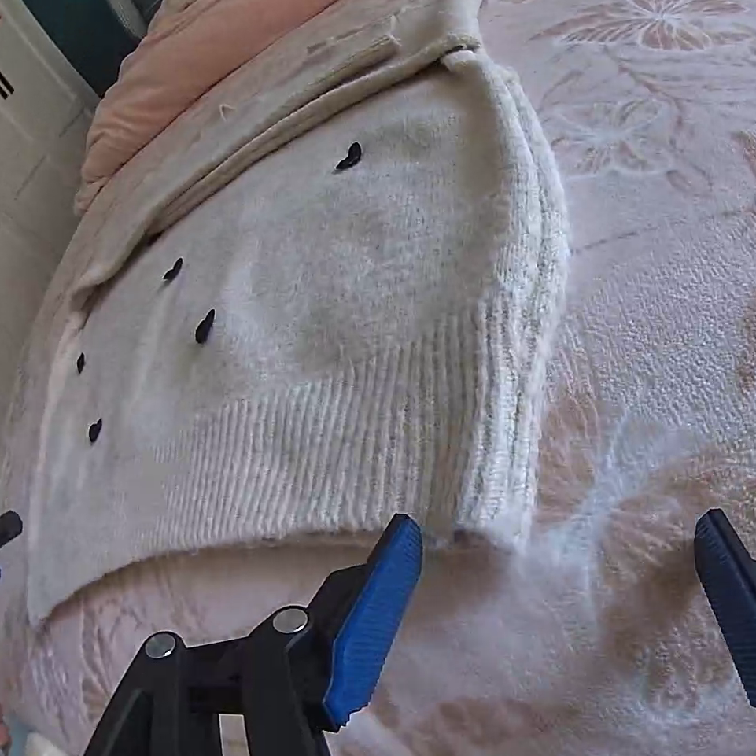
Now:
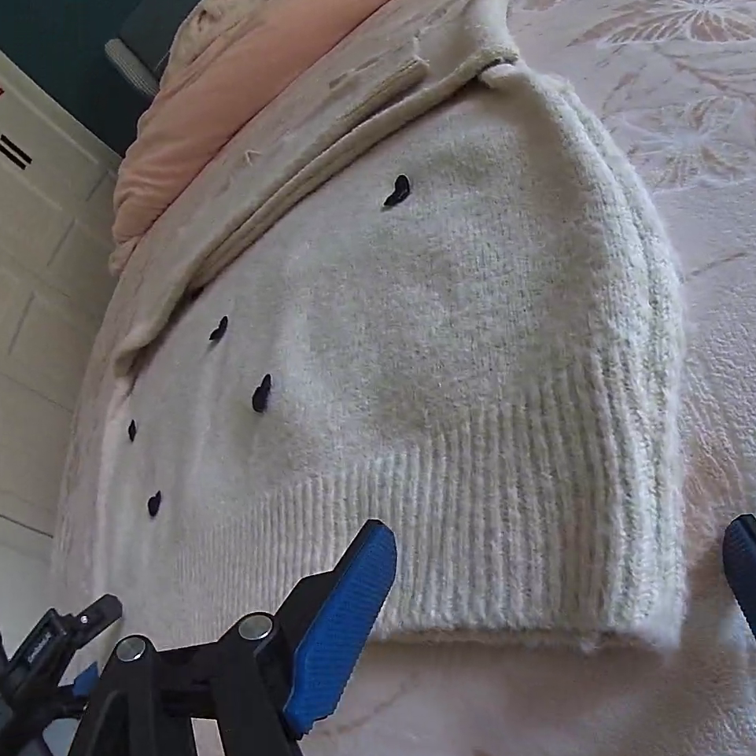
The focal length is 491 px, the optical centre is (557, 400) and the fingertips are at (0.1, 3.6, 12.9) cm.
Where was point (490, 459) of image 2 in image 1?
[387, 387]
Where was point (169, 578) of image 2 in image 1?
[101, 498]
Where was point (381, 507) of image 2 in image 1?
[293, 428]
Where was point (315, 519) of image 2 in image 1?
[236, 438]
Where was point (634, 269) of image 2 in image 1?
[529, 236]
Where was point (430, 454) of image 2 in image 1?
[340, 383]
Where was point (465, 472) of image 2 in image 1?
[366, 398]
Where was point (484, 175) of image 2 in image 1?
[426, 149]
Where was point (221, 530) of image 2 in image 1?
[153, 451]
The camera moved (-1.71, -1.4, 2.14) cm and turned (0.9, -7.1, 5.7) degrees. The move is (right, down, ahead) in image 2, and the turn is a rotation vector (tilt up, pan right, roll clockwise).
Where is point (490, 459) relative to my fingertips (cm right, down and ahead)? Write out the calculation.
In image 1: (387, 387)
Lens distortion: small
With the camera's turn undone = (387, 387) rotated by (-0.9, 7.1, -5.7) degrees = (453, 408)
Parallax in y = 408 - 459 = -51 px
Pixels from centre = 408 - 400 = 8 px
Depth = (focal length * move down - pixels from centre * move ahead) / parallax = (491 * (-1.4) - 8 * 2.14) / (-51) = (-687.4 - 17.12) / (-51) = -704.52 / (-51) = 13.8 cm
Right of the camera = (x - centre x) * depth / focal length = (490 - 557) * 13.8 / 491 = -1.9 cm
Down from the camera = (y - centre y) * depth / focal length = (459 - 400) * 13.8 / 491 = 1.7 cm
Offset = (right, down, depth) - fingertips = (-1.9, 1.7, 13.8) - (0.1, 3.6, 12.9) = (-2.0, -1.9, 0.9) cm
Is that point where the fingertips would close? maybe
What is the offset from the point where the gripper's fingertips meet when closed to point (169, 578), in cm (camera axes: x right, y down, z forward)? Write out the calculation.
In image 1: (101, 498)
Lens distortion: too large to triangulate
Depth ≈ 19.6 cm
Right of the camera ≈ -21.8 cm
Down from the camera ≈ 10.0 cm
Offset = (right, down, depth) - fingertips = (-21.8, 10.0, 19.6) - (0.1, 3.6, 12.9) = (-21.9, 6.4, 6.7) cm
Is that point where the fingertips would close? no
